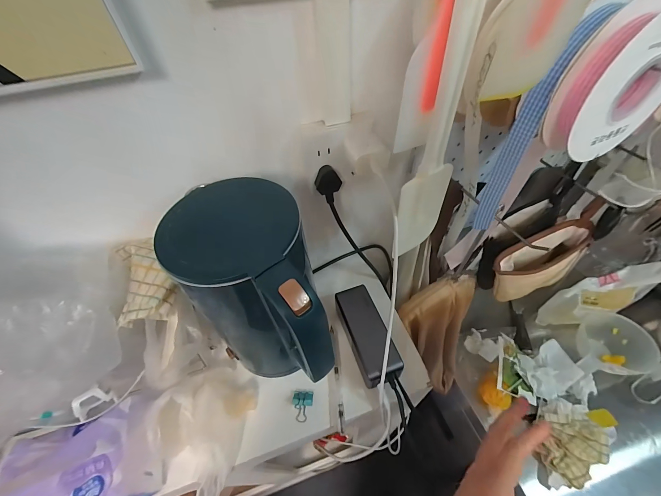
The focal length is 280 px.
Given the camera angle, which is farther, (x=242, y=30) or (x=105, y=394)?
(x=105, y=394)

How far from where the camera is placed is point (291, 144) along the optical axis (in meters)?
0.348

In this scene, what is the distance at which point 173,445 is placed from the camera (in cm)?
35.2

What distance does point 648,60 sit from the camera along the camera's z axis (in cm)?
17.8

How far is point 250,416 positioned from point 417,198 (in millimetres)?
348

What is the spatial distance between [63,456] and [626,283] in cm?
95.8

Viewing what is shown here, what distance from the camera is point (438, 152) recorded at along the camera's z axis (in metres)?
0.251

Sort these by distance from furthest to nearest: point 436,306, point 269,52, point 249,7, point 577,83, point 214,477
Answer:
1. point 436,306
2. point 214,477
3. point 269,52
4. point 249,7
5. point 577,83

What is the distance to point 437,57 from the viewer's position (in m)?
0.196

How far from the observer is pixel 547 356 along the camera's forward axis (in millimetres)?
600

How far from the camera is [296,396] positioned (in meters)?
0.374

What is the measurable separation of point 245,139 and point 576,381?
0.751 meters

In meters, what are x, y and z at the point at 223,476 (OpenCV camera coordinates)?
(-0.129, 0.277, 0.339)

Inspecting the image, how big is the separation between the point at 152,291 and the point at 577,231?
0.574 metres

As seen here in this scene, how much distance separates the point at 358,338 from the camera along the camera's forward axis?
373 mm

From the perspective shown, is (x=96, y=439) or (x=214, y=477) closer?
(x=96, y=439)

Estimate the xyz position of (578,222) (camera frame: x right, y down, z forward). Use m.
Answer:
(0.353, -0.037, 0.399)

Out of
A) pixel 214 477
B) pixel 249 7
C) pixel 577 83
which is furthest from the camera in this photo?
pixel 214 477

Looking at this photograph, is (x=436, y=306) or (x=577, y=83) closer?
(x=577, y=83)

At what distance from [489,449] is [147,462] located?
0.370 meters

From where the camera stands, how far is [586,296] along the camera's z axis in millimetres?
609

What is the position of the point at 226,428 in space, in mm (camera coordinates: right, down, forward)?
(-130, 225, 351)

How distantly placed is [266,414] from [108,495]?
168mm
